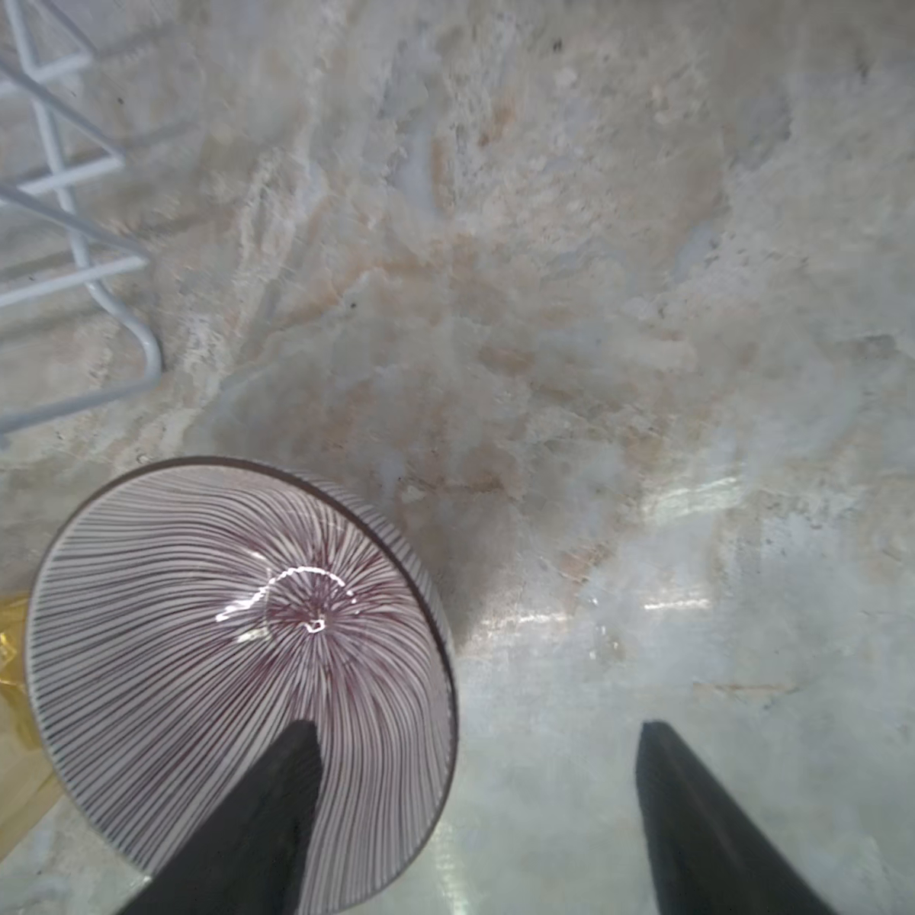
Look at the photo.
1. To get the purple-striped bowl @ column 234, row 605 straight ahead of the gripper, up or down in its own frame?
down
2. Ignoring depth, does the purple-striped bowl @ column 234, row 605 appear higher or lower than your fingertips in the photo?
higher
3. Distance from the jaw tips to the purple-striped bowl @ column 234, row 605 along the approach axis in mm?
69
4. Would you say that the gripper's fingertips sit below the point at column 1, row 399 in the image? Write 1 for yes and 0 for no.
1
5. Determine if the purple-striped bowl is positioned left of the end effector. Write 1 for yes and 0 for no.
1
